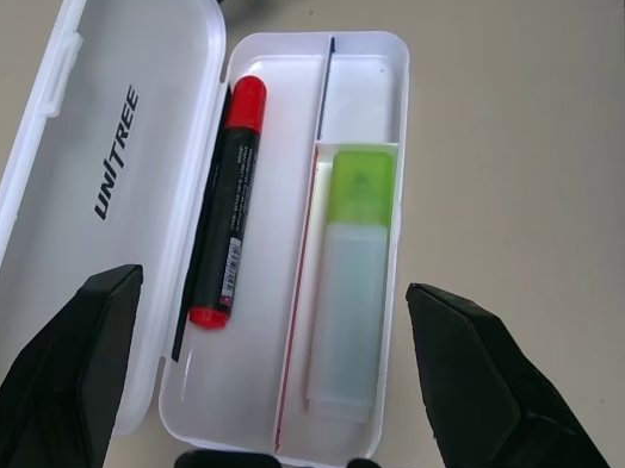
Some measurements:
Suppose the lid gets packed so it sits right over the lime-green cap at x=361, y=174. In the photo, does the lid move right or left? Answer in JSON.
Answer:
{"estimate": "right"}
If this photo were printed on thin paper and viewed from the printed side, on which side would the lid be: left or right? Answer in JSON.
Answer:
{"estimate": "left"}
